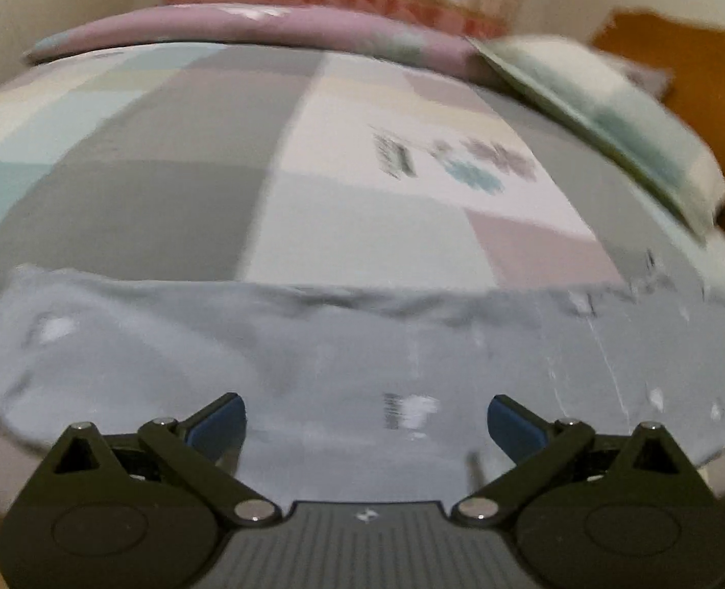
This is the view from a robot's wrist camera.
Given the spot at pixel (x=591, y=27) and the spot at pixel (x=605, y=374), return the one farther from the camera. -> That would be the spot at pixel (x=591, y=27).
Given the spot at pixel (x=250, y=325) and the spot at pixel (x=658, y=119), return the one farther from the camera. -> That would be the spot at pixel (x=658, y=119).
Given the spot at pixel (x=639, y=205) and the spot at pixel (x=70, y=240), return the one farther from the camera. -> That would be the spot at pixel (x=639, y=205).
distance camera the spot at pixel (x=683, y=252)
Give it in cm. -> That's 43.6 cm.
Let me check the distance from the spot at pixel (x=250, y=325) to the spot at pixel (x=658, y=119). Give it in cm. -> About 88.7 cm.
